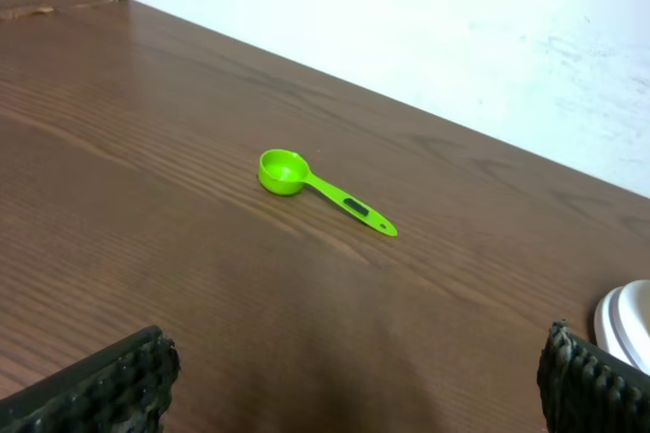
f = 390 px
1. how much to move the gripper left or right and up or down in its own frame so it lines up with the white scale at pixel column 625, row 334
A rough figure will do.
right by 0.20 metres, then down by 0.14 metres
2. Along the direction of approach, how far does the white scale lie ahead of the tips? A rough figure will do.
0.15 metres
